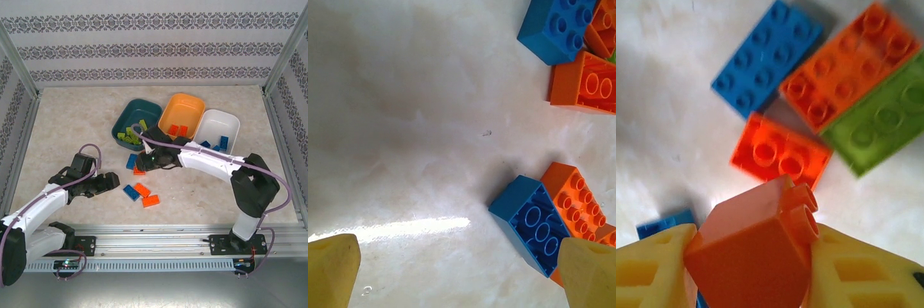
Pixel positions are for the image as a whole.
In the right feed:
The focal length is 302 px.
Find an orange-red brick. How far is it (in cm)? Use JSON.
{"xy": [754, 243], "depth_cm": 7.5}
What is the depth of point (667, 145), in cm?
21.1
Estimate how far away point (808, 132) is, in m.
0.175
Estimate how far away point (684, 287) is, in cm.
7.2
